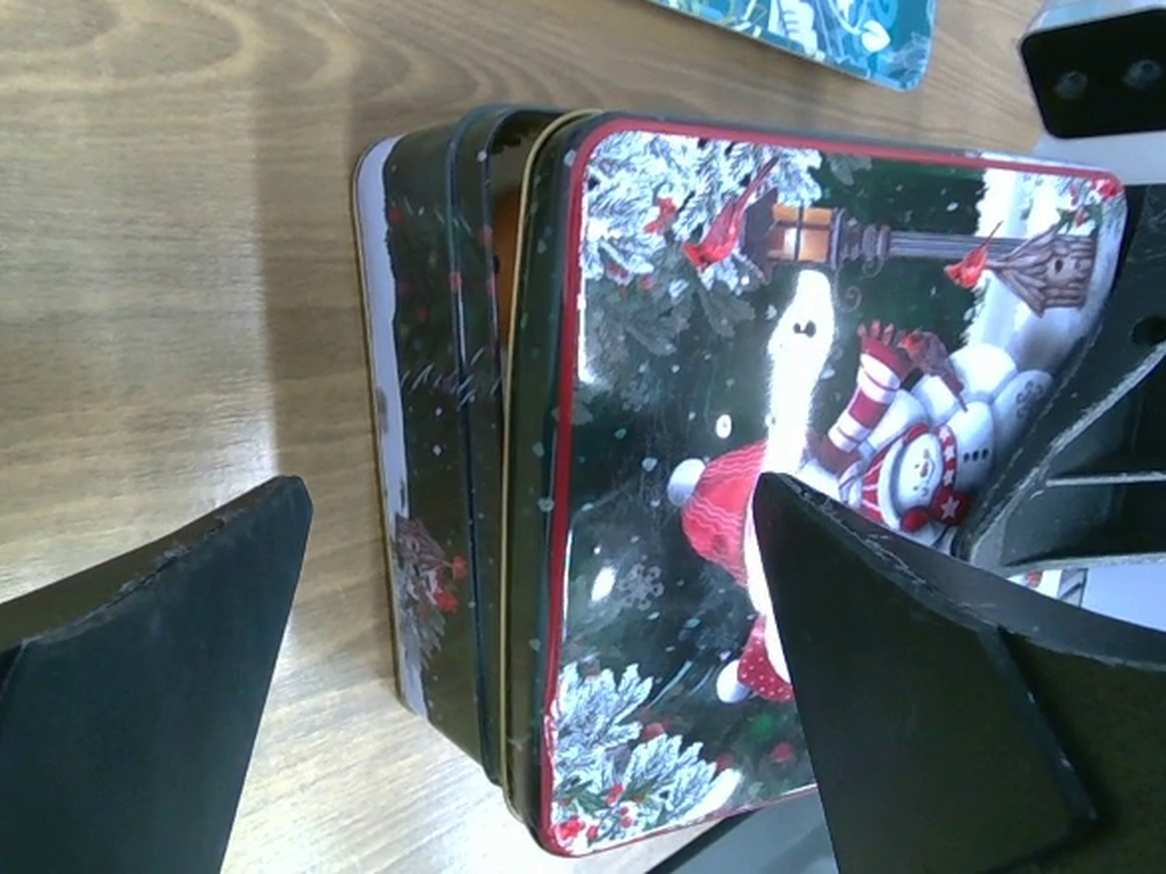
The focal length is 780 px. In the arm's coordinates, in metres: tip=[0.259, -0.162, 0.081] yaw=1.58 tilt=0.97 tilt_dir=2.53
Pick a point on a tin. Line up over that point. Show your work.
Tin: at (422, 418)
Where the gripper would land: (346, 439)
Error right in the picture: about 0.008 m
Error up in the picture: about 0.009 m
Picture right, in the arm's axes = (cos(yaw), sin(yaw)) = (cos(1.58), sin(1.58)) = (-0.009, 1.000)
Picture up, in the arm's axes = (-sin(yaw), cos(yaw)) = (-1.000, -0.009)
Move = error right * picture right + error up * picture up = 0.008 * (-0.009, 1.000) + 0.009 * (-1.000, -0.009) = (-0.009, 0.008) m
Target = tip + move = (0.259, -0.162) + (-0.009, 0.008) = (0.250, -0.154) m
Length of the move = sqrt((-0.009)^2 + 0.008^2) = 0.012 m
Lined up before the move (within 0.02 m)? 0.012 < 0.02, so yes
